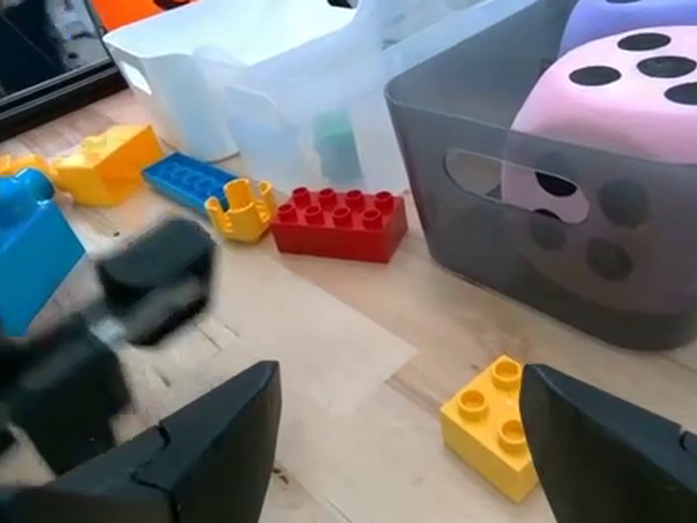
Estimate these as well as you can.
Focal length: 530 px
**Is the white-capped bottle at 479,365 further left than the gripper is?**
I can't find the white-capped bottle in this picture.

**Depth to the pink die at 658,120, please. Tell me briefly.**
Around 6.1 in.

